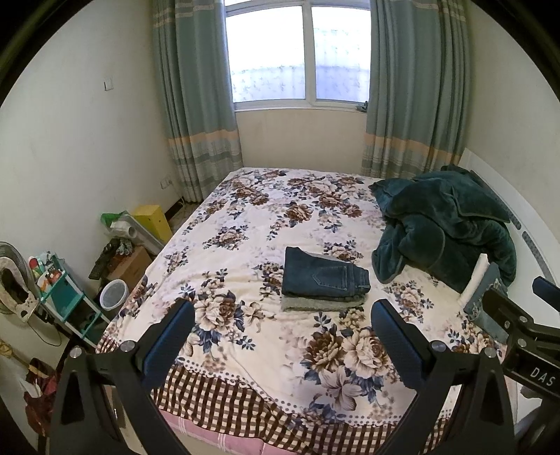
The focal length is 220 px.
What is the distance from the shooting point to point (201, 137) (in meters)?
1.710

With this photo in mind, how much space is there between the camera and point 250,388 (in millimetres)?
507

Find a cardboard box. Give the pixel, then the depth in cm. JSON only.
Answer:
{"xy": [128, 261], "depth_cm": 126.7}

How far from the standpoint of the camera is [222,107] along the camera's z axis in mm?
1534

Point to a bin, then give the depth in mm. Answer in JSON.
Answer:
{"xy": [114, 293], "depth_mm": 1090}

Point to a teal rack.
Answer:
(63, 294)

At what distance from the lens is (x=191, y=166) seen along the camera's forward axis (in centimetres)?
190.4

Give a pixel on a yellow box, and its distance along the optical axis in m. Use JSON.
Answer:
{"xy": [151, 222], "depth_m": 1.516}

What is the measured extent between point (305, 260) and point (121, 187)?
1.611 m

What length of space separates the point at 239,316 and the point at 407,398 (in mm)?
650

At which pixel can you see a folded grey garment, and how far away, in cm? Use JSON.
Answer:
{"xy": [320, 303], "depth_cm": 70.3}

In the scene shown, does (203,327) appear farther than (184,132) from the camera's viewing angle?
No

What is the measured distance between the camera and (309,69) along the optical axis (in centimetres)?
134.6

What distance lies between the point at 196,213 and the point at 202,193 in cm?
90.8

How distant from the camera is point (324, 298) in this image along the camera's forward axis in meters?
0.702

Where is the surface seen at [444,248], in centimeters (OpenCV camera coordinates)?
(67.2, 5.6, 69.3)

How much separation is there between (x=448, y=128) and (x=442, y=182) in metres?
0.873

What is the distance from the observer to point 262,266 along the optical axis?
88.8cm

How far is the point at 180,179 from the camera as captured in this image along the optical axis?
80.95 inches

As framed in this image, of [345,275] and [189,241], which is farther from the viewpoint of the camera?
[189,241]

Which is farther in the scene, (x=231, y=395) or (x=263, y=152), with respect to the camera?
(x=263, y=152)

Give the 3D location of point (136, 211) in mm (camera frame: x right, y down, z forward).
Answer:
(-1256, -204, 1541)

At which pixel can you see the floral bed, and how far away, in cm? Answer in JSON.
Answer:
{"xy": [245, 224], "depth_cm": 111.3}
